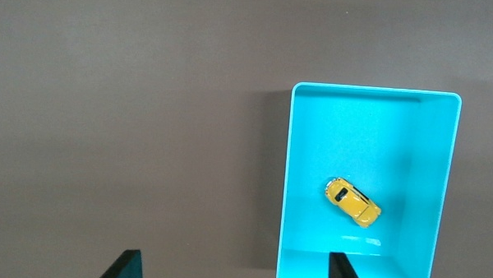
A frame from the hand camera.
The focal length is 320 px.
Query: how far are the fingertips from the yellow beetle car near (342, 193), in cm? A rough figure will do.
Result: Roughly 41 cm.
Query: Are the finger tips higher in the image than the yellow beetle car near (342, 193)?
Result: No.
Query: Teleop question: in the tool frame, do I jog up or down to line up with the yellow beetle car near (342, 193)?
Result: Down.
